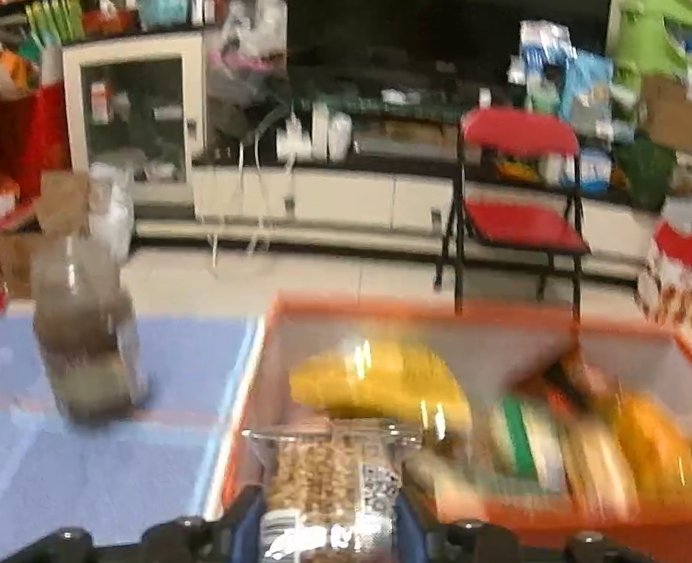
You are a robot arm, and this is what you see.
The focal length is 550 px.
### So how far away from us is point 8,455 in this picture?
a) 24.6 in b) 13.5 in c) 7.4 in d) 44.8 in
b

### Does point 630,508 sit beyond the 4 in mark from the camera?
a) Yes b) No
a

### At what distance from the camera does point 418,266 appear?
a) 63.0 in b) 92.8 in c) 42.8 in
a

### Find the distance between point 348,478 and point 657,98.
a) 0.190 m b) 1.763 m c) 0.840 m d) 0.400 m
b

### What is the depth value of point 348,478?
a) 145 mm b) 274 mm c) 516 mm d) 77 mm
a

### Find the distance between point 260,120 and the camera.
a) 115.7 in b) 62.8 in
b

